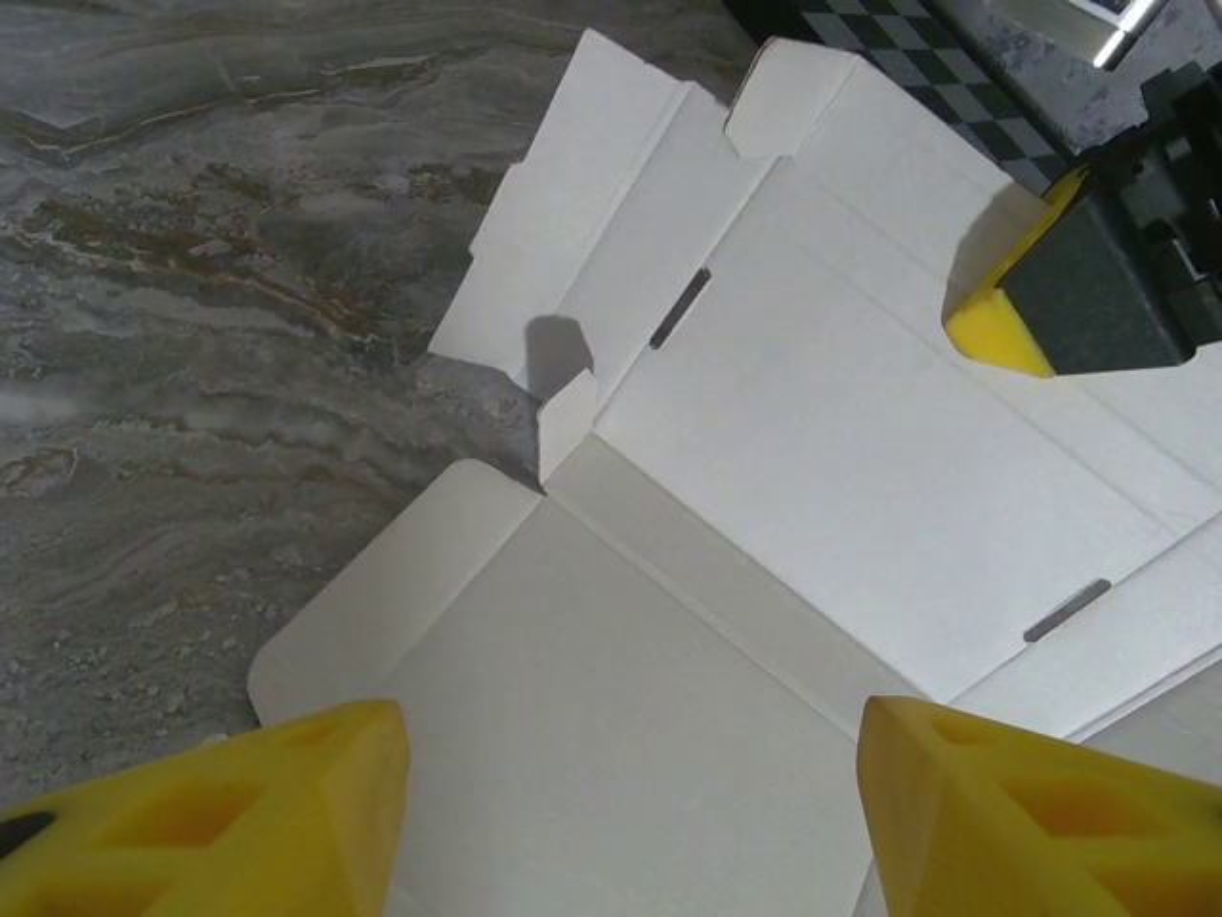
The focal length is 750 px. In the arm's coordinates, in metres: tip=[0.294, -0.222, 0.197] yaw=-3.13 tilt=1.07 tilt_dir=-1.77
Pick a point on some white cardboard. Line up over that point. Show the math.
White cardboard: pixel (804, 514)
Where the gripper would land: (433, 865)
Gap right in the image ≈ 0.133 m
Gap up in the image ≈ 0.134 m
Image right, in the arm's axes = (cos(yaw), sin(yaw)) = (cos(-3.13), sin(-3.13)) = (-1.000, -0.012)
Image up, in the arm's axes = (-sin(yaw), cos(yaw)) = (0.012, -1.000)
Move = gap right * image right + gap up * image up = 0.133 * (-1.000, -0.012) + 0.134 * (0.012, -1.000) = (-0.131, -0.136) m
Goal = tip + move = (0.294, -0.222) + (-0.131, -0.136) = (0.163, -0.358) m
Length of the move = sqrt((-0.131)^2 + (-0.136)^2) = 0.189 m
Already lined up (within 0.02 m)? 0.189 >= 0.02, so no
